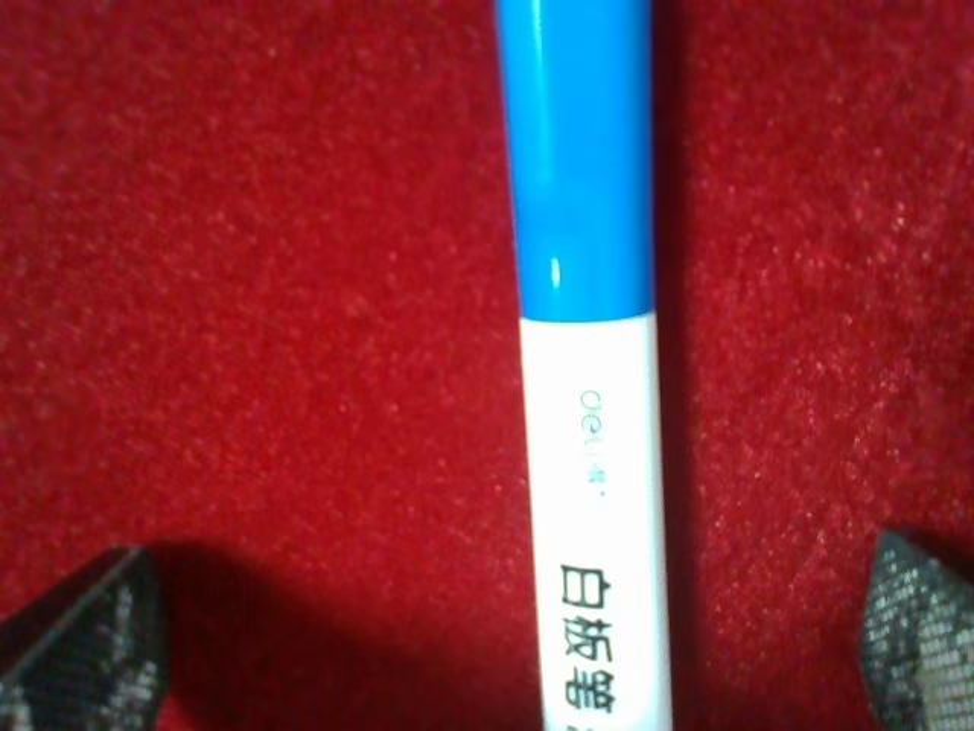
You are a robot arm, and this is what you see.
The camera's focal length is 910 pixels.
### What lateral offset separates the pen at (576, 90) from the gripper's fingertips?
right by 0.2 inches

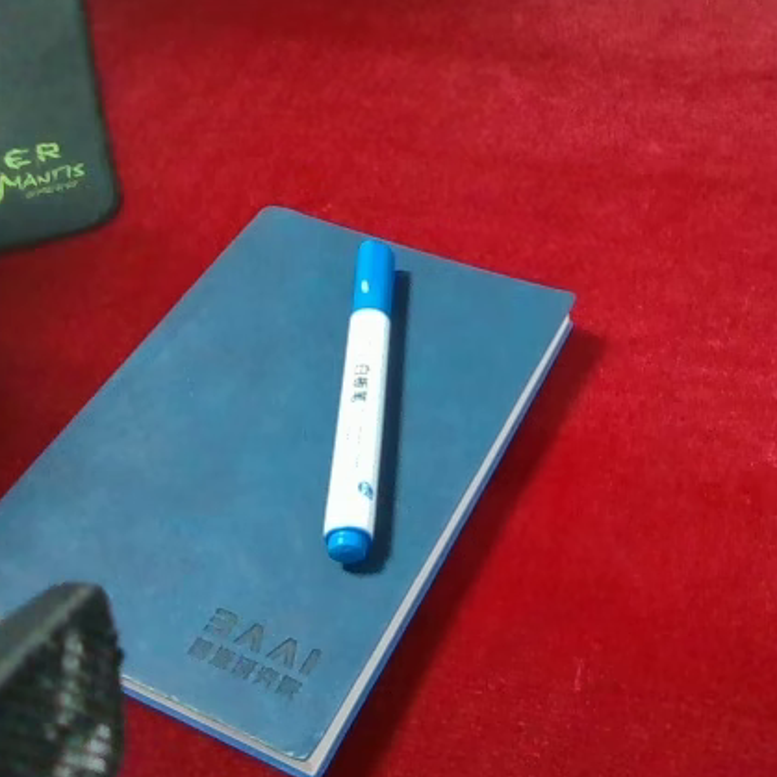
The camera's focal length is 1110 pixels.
### What lateral offset separates the pen at (351, 505) from the gripper's fingertips?
A: right by 2.2 inches
B: left by 2.2 inches
B

